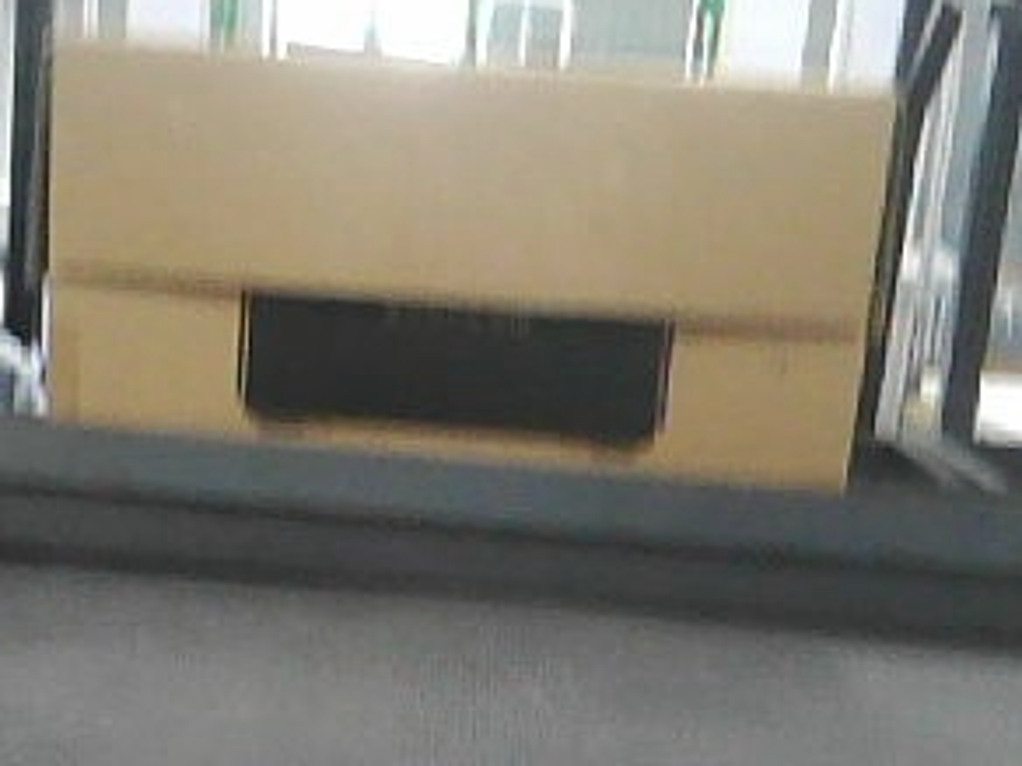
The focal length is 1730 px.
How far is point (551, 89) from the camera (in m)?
0.940
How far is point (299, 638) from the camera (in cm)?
86.3
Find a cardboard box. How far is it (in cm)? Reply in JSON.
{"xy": [533, 194], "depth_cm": 93.6}
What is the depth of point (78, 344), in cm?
97.3
